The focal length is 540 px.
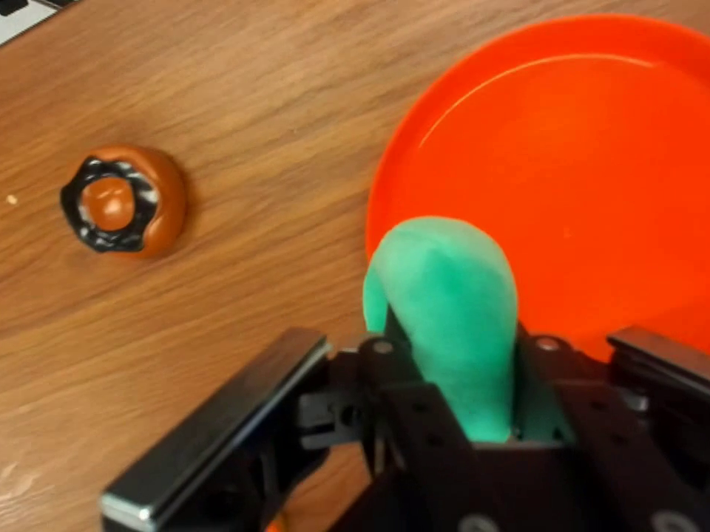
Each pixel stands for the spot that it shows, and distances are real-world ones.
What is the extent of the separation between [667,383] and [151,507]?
10.0 centimetres

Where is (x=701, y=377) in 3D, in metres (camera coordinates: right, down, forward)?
(0.071, 0.023, 0.111)

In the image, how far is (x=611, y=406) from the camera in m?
0.099

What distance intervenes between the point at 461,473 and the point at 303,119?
0.226 metres

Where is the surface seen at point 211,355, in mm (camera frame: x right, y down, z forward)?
(-82, 51, 310)

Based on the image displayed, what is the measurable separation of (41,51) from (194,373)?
19.3 centimetres

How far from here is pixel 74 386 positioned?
32.7 cm

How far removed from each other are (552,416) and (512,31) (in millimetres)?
189

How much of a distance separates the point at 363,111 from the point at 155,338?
0.173 meters

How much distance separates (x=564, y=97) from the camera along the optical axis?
0.253 meters

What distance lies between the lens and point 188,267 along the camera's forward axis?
30.1cm

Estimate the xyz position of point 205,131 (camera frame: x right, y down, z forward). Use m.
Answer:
(-0.078, -0.070, 0.285)

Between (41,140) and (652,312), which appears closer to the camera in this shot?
(652,312)

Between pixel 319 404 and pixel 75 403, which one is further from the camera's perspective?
pixel 75 403

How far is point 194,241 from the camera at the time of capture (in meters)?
0.297

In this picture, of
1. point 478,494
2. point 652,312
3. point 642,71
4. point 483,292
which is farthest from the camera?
point 652,312

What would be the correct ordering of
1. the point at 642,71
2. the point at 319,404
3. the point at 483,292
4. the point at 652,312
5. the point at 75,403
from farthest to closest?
the point at 75,403 > the point at 652,312 > the point at 642,71 > the point at 483,292 > the point at 319,404

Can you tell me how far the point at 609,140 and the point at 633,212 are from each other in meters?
0.037

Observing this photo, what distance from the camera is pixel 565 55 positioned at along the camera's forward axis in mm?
248

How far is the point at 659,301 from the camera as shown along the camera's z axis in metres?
0.266

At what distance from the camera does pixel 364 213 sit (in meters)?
0.282

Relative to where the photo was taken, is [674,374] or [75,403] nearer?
[674,374]

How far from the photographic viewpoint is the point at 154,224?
27.2cm
